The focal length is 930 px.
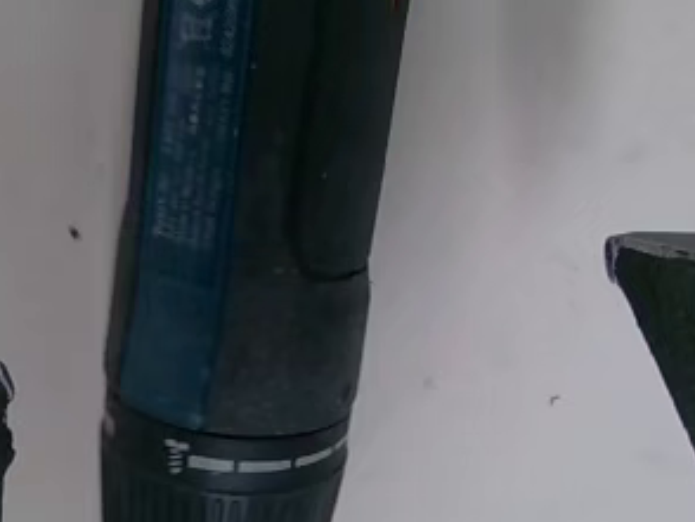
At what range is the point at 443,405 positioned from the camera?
0.145 m

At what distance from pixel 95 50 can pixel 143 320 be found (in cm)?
4.7

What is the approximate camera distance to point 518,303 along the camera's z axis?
142 millimetres

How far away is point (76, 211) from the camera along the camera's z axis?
14.4 centimetres

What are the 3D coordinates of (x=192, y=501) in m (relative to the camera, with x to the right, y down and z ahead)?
(-0.020, 0.031, 0.118)

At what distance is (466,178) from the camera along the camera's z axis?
140 mm

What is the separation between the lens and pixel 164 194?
112 mm

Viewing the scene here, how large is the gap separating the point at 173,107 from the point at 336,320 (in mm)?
33

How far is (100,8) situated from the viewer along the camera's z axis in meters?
0.136

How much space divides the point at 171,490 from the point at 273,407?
1.8 cm

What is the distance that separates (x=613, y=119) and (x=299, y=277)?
5.4 centimetres

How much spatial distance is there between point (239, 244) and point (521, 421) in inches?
2.28

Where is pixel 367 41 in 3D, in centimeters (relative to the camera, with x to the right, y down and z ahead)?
(0.2, -2.6, 11.1)

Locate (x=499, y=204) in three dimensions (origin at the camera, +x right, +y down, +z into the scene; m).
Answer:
(0.022, -0.008, 0.140)

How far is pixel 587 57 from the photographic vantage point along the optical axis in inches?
5.36

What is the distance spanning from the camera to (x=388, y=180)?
0.140 m

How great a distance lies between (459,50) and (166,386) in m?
0.064

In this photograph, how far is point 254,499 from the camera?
0.118 metres
